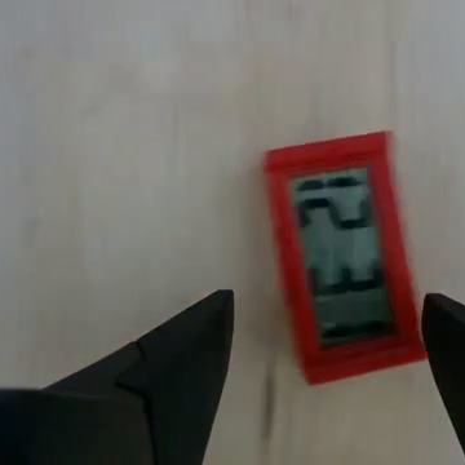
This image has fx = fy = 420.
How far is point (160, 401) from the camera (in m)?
0.062
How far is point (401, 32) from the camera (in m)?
0.128
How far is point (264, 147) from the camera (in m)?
0.122
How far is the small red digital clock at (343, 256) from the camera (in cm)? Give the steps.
Physical span ≈ 6.2 cm
Opposite edges: (325, 140), (362, 373)
Apparent span = √((362 − 325)² + (373 − 140)²) = 236 px
Distance = focal length × physical span / apparent span = 420 × 6.2 / 236 = 11.0 cm
